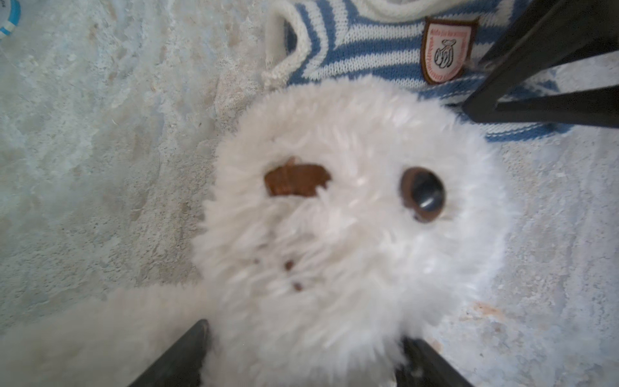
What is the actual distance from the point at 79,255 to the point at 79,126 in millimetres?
84

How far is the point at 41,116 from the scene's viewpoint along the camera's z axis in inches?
5.98

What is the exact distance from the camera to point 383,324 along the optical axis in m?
0.072

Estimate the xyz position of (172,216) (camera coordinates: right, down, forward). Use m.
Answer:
(-0.087, 0.007, 0.149)

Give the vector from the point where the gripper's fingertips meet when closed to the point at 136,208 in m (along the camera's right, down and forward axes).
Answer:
(-0.112, -0.049, 0.055)

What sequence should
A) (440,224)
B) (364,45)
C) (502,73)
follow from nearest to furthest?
(440,224), (502,73), (364,45)

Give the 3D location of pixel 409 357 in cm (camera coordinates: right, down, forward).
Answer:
(3.8, 4.9, 7.4)

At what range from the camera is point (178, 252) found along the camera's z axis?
148mm

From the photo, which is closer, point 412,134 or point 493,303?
point 412,134

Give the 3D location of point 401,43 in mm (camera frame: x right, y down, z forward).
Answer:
(66, -97, 138)

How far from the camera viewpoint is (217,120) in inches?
6.00

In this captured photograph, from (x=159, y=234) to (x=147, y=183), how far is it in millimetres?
34

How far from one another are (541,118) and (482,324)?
12.4 centimetres

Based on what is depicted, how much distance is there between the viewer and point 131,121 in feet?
0.499

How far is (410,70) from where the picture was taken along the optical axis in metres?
0.142

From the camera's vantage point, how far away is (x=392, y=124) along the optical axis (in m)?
0.080

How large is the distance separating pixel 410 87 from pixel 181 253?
18.8 centimetres

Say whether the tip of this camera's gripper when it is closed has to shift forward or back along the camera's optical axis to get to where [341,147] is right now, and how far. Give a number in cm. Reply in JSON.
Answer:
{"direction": "back", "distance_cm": 2.0}

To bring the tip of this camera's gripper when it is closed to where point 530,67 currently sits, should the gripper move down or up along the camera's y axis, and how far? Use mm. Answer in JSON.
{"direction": "up", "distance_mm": 106}

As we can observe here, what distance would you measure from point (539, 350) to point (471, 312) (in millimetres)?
52

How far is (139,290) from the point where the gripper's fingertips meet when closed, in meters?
0.120

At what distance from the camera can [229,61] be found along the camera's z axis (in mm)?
154

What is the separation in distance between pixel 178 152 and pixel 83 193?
70 mm

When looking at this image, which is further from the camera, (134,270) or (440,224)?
(134,270)

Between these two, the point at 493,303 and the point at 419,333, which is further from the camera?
the point at 493,303

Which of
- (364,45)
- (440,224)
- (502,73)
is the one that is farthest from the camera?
(364,45)

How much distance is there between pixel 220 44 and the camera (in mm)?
155
